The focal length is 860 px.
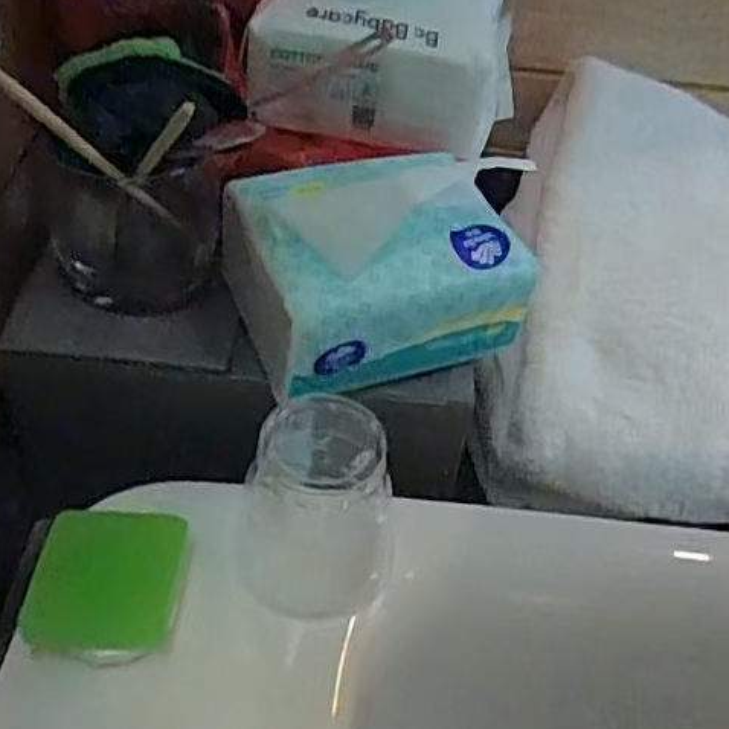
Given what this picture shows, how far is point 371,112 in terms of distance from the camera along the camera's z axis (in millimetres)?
435

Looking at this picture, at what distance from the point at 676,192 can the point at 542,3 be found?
157 millimetres

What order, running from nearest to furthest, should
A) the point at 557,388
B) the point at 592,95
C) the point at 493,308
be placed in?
the point at 493,308, the point at 557,388, the point at 592,95

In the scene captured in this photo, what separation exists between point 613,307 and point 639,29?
0.211m

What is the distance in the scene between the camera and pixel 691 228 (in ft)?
1.684

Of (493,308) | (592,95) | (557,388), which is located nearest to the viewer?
(493,308)

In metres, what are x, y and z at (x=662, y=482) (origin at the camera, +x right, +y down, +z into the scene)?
(0.162, 0.064, 0.465)

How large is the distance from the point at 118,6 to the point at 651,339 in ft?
1.059

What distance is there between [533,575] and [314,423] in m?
0.139

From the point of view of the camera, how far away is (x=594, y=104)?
53.0cm

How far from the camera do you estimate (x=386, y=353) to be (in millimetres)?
385

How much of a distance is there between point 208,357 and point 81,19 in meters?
0.176

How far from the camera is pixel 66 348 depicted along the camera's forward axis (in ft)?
1.321

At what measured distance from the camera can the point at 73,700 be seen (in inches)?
13.29

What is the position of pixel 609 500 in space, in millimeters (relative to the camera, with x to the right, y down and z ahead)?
(135, 75, 471)

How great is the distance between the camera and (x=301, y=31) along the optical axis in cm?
40.5

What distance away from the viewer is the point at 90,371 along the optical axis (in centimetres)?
40.8

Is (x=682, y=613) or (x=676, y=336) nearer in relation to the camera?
(x=682, y=613)

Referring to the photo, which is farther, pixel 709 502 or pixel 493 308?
pixel 709 502

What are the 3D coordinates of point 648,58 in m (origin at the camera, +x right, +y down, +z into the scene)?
(0.196, -0.211, 0.573)

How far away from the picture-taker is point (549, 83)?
0.569 metres

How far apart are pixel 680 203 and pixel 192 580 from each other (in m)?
0.364
